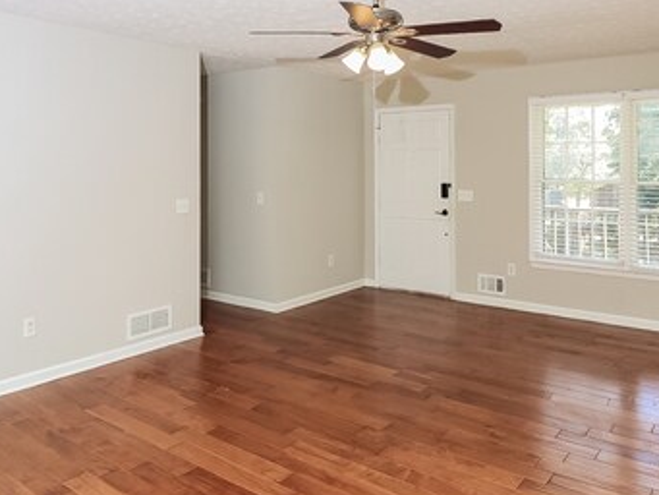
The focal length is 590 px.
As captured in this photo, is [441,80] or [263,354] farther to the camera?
[441,80]

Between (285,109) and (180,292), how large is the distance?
80.5 inches

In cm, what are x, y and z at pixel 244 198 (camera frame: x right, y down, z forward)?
(-85, -52, 599)

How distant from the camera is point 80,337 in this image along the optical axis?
173 inches

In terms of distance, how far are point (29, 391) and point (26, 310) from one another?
52 centimetres

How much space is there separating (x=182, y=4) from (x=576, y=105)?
12.1 ft

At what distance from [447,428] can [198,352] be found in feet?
7.16

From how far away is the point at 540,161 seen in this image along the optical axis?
562cm

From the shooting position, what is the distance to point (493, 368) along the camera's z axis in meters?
4.31

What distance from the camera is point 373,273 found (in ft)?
22.8

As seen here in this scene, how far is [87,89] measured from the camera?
4.20m

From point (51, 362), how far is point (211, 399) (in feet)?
4.11

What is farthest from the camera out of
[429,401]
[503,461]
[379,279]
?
[379,279]

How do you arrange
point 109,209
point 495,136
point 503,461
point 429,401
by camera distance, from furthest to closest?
point 495,136 > point 109,209 > point 429,401 > point 503,461

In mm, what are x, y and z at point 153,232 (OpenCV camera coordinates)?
(-1392, -131, 4764)

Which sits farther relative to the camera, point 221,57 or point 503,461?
point 221,57

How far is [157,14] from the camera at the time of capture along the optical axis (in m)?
3.70

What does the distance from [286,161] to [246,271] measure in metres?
1.21

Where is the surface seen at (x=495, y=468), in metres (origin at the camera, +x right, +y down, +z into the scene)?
(0.81, 1.06, 2.93)

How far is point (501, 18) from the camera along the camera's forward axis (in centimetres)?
373

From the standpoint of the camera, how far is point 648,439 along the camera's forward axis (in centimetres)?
319

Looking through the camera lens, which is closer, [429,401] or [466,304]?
[429,401]

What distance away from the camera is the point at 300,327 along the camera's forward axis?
5396mm
